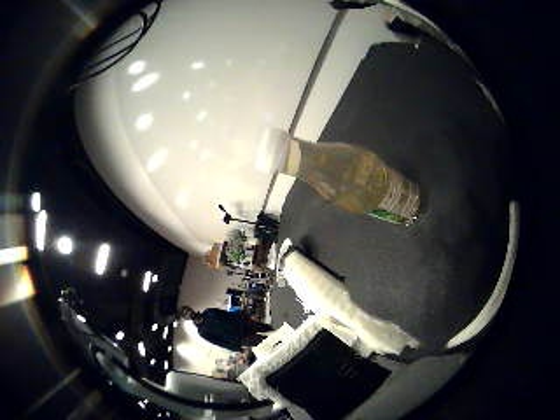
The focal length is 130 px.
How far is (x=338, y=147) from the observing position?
0.326 ft

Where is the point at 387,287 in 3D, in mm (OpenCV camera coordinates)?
(171, 127, 147)

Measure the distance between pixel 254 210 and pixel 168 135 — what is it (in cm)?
103.3

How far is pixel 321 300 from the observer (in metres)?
0.250

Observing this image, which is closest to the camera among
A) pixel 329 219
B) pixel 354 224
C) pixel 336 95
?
pixel 354 224

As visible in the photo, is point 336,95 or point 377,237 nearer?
point 377,237

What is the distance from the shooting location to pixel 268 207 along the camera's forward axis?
1.290 meters

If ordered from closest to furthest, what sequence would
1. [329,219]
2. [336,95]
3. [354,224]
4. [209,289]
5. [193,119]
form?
[354,224]
[329,219]
[336,95]
[193,119]
[209,289]

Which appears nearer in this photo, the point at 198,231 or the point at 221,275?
the point at 198,231

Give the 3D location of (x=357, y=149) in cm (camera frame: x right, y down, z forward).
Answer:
(6.8, -4.9, 9.8)

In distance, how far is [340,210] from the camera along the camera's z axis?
0.339 m

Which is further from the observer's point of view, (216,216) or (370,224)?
(216,216)

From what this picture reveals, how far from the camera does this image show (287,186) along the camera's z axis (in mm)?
1001

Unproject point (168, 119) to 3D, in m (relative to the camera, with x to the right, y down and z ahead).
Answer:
(-0.711, -0.567, 0.603)

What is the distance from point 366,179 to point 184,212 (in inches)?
86.88

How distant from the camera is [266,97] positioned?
0.501 metres

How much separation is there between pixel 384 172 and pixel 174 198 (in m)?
1.959

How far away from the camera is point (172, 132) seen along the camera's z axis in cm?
68.8

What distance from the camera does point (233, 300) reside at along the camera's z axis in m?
4.408

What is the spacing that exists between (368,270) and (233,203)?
1301mm

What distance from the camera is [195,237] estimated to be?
110.96 inches

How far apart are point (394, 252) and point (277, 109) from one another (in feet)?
2.272

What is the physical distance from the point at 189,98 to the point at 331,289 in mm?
992
